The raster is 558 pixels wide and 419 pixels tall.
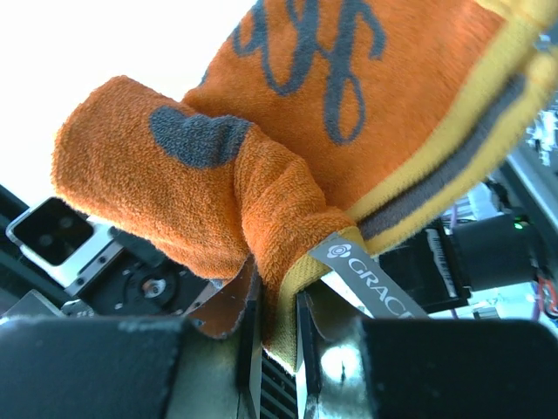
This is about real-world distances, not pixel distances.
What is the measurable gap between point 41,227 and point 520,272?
38.7cm

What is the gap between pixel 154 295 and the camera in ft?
0.802

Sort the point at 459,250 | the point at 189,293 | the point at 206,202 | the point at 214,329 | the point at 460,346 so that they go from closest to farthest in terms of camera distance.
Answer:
the point at 460,346 < the point at 214,329 < the point at 206,202 < the point at 189,293 < the point at 459,250

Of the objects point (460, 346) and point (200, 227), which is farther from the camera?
point (200, 227)

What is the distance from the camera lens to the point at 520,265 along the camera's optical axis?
28.8 centimetres

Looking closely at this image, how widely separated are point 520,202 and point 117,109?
0.332m

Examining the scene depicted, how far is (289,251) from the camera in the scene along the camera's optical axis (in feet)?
0.338

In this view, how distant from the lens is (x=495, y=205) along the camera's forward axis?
0.359m

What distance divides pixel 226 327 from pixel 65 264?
239 millimetres

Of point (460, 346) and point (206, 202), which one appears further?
point (206, 202)

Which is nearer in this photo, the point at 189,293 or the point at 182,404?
the point at 182,404

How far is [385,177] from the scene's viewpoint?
13.0 centimetres

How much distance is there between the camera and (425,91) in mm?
124

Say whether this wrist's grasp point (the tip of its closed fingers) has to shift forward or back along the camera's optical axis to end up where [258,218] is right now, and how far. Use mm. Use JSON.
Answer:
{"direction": "back", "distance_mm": 35}

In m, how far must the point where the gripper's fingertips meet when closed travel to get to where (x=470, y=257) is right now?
0.222

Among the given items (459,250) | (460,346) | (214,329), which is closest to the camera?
(460,346)

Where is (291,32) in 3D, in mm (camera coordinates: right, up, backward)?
(4, 74, -139)

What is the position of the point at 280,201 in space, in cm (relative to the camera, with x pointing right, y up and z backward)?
(-0.1, 0.4, -11.2)

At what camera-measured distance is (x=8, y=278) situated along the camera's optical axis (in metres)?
2.068

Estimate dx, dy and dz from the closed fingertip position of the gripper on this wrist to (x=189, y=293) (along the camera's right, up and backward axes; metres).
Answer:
(-0.066, -0.039, -0.100)

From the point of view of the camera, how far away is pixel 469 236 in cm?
30.4

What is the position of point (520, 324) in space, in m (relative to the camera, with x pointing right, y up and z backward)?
(0.024, -0.011, -0.034)

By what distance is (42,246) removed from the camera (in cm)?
24.8

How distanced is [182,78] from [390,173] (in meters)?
0.493

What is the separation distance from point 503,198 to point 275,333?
32.2cm

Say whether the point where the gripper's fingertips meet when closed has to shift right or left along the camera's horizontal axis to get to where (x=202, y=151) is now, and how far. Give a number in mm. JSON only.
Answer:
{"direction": "left", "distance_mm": 28}

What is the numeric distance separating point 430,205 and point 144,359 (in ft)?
0.391
